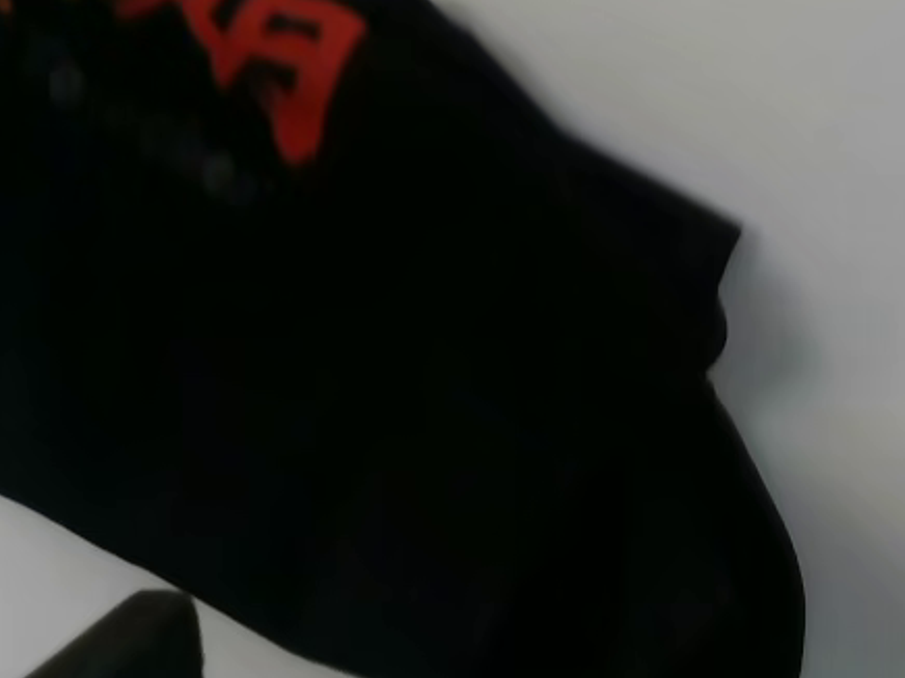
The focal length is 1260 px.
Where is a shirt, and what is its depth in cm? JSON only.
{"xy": [335, 370], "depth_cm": 30.2}
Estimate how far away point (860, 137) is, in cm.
31.7
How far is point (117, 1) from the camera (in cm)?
29.4
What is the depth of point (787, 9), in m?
0.314
